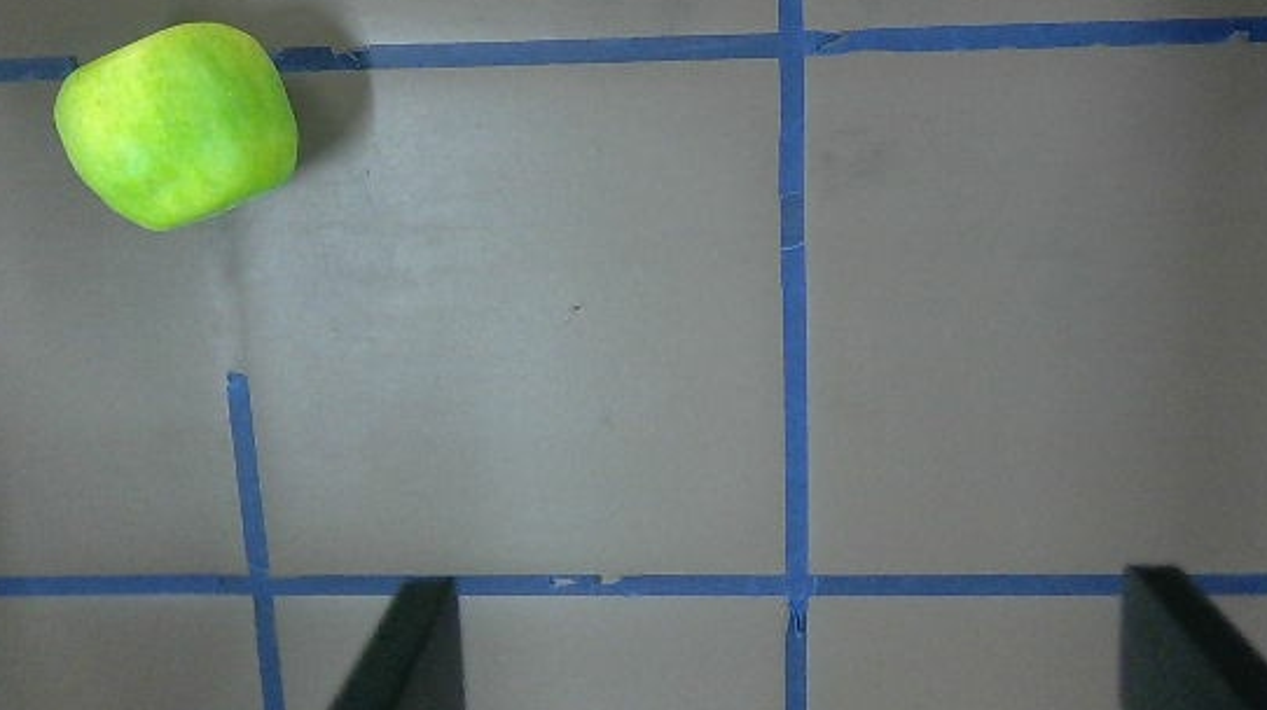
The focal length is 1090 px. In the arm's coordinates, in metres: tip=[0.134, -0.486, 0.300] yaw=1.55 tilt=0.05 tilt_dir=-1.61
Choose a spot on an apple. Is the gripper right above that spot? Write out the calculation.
Apple: pixel (176, 127)
Where the gripper would land: (772, 266)
Offset right in the picture ≈ -0.213 m
Offset up in the picture ≈ 0.066 m
Picture right, in the arm's axes = (cos(yaw), sin(yaw)) = (cos(1.55), sin(1.55)) = (0.021, 1.000)
Picture up, in the arm's axes = (-sin(yaw), cos(yaw)) = (-1.000, 0.021)
Move = offset right × picture right + offset up × picture up = -0.213 × (0.021, 1.000) + 0.066 × (-1.000, 0.021) = (-0.070, -0.212) m
Target = tip + move = (0.134, -0.486) + (-0.070, -0.212) = (0.064, -0.698) m
Length of the move = √((-0.070)² + (-0.212)²) = 0.223 m
Lined up (within 0.02 m)? 0.223 ≥ 0.02, so no
